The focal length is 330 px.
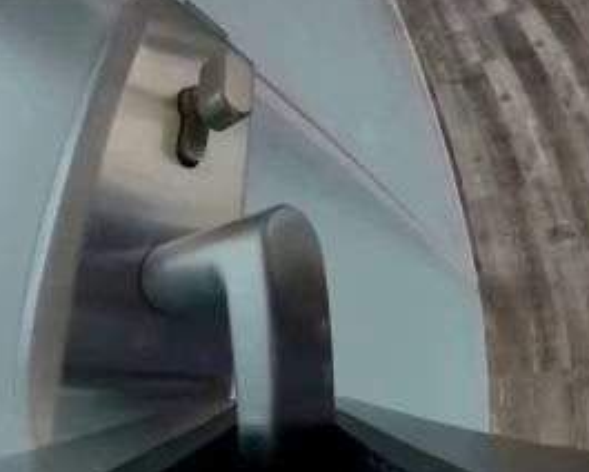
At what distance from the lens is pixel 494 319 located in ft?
1.79

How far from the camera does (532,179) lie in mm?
587

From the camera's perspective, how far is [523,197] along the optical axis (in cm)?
58.8

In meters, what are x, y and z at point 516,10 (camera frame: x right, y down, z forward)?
(0.631, -0.626, 0.748)

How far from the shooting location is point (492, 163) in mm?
653

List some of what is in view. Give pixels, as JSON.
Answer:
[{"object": "lever handle", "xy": [267, 303]}]

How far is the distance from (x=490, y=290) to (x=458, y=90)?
514 mm

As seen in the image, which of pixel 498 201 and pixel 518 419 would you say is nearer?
pixel 518 419

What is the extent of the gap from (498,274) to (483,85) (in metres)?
0.48

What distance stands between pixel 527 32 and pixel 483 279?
0.67 metres

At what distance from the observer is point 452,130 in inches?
29.31

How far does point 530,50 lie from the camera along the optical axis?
68.5 centimetres

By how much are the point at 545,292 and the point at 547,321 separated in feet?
0.16

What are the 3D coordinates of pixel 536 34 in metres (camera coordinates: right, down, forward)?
(0.627, -0.510, 0.688)

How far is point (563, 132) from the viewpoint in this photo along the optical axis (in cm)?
57.7

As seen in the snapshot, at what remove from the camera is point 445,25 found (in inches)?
34.82
